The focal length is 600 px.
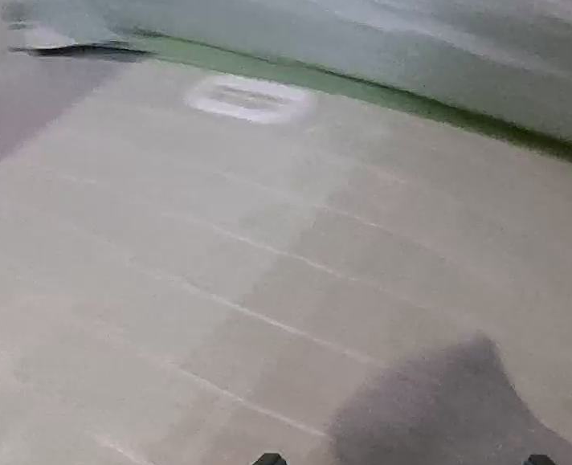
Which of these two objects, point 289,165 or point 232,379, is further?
point 289,165

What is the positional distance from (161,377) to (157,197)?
13.8cm

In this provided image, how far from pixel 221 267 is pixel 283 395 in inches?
3.54

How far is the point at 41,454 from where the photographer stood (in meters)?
0.23

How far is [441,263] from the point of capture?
1.020 feet

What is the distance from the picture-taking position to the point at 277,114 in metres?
0.43

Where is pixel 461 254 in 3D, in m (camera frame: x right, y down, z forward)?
(0.095, 0.011, 0.316)

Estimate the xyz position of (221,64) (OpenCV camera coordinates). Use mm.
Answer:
(-59, -144, 499)

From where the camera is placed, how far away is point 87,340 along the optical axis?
0.932 feet

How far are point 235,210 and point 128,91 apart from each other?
0.20 metres

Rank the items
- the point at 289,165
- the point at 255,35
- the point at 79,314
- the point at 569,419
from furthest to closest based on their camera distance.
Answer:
the point at 255,35 → the point at 289,165 → the point at 79,314 → the point at 569,419

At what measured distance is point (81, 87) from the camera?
19.91 inches

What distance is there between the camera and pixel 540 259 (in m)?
0.31

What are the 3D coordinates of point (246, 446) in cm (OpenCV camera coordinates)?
(-1.8, 8.6, 23.4)

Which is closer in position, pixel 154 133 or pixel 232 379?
pixel 232 379

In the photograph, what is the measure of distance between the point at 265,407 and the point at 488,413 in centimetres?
9.6

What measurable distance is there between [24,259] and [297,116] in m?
0.21

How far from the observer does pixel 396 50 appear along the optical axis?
415 mm

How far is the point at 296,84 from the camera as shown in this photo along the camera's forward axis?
46.4 cm

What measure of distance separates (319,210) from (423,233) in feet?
0.20

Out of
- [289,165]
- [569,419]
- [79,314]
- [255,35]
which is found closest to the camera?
[569,419]

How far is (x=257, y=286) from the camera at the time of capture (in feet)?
1.00
